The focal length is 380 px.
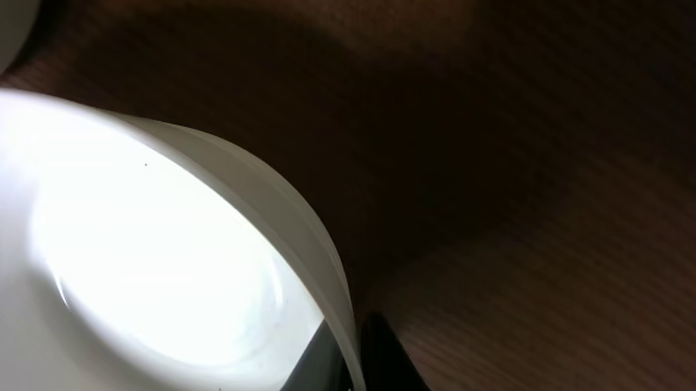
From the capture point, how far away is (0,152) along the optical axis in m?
0.094

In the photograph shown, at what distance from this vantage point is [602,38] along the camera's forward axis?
8.4 cm

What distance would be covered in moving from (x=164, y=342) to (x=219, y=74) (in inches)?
3.35

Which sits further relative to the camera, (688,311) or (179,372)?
(179,372)

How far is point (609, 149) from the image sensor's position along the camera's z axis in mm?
92

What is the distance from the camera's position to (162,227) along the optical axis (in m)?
0.105

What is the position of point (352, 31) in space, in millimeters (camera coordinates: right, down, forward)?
(1, -39, 89)

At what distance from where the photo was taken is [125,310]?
0.384 feet

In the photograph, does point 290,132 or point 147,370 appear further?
point 147,370

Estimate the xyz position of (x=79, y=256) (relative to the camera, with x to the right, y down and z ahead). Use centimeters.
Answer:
(-7.9, 1.8, 11.1)

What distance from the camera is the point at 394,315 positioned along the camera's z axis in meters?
0.112

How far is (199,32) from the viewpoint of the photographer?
0.305ft

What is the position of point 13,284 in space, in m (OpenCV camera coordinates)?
(-0.096, 0.026, 0.108)

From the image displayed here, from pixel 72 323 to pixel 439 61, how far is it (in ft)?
0.432

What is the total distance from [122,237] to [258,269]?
40 mm

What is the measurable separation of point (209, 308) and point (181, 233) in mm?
25

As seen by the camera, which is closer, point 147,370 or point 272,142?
point 272,142

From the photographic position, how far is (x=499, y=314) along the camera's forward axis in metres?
0.108

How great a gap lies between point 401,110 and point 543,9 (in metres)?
0.038

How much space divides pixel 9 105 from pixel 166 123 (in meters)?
0.034

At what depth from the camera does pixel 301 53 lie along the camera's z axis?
92 millimetres
